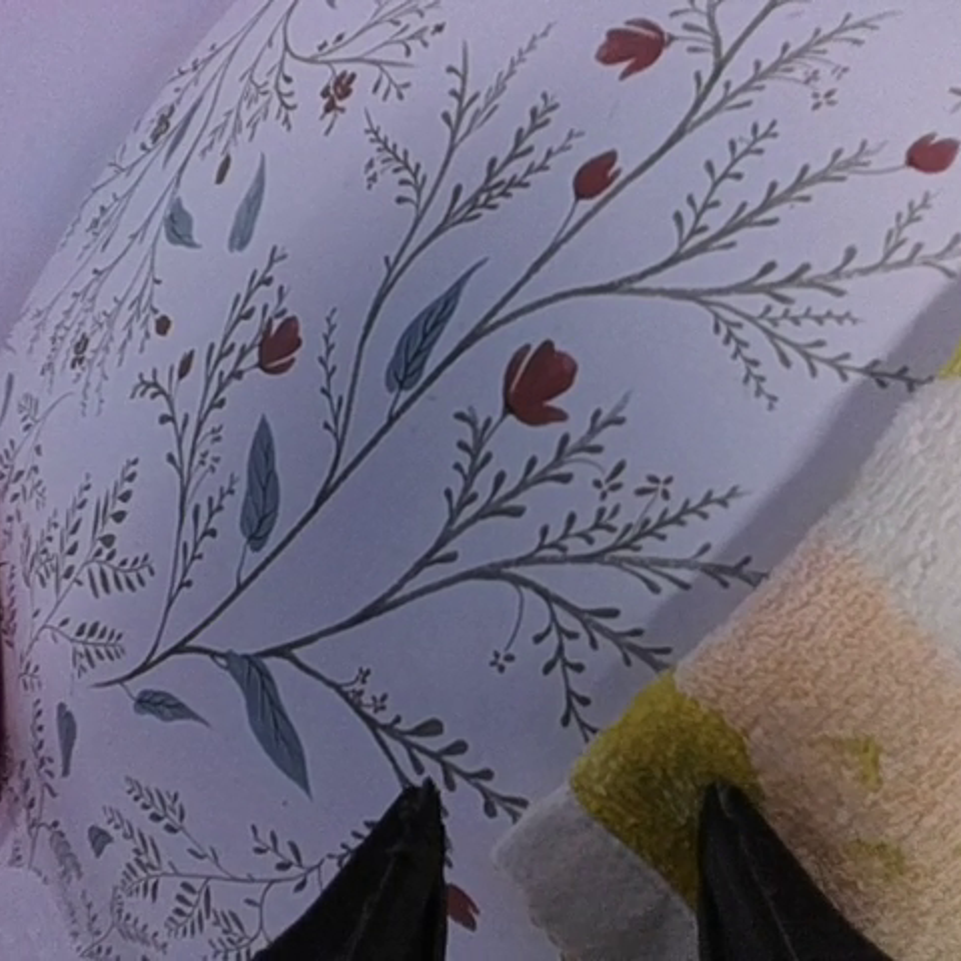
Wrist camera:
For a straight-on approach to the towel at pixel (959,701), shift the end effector 1.9 inches to the right and 1.2 inches up.
